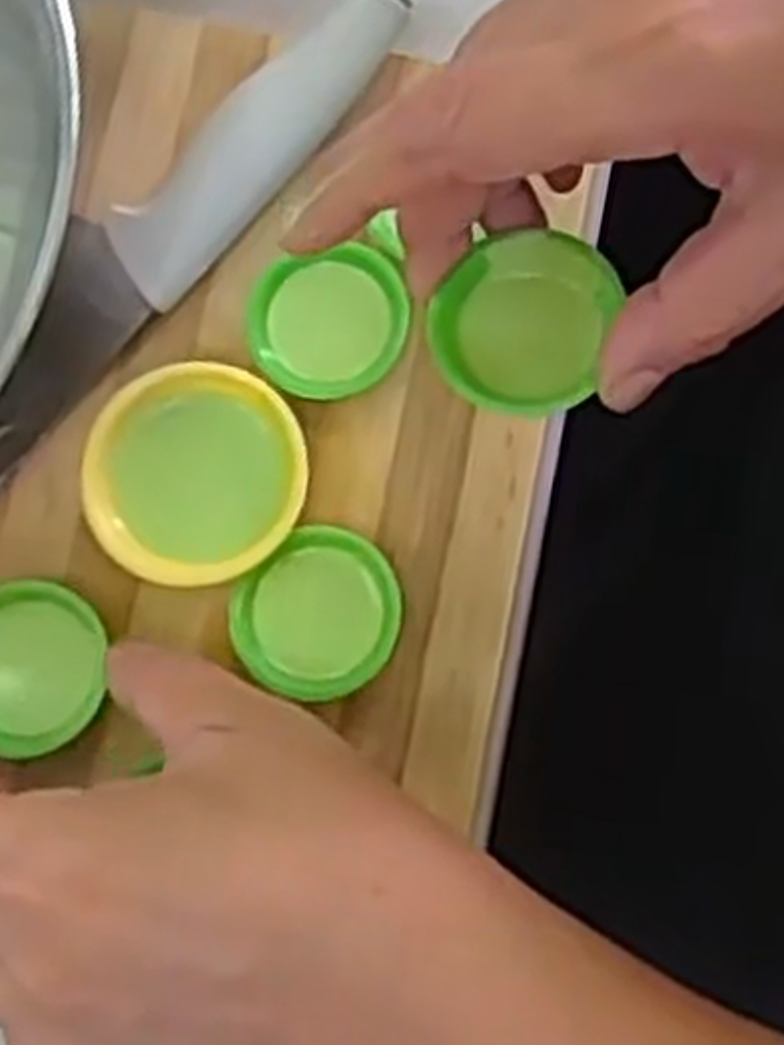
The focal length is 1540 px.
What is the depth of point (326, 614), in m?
0.40
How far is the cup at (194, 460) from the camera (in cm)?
41.0
